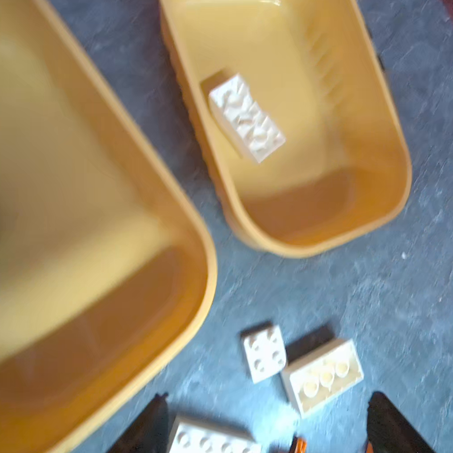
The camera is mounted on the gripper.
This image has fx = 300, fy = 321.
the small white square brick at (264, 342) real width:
32 mm
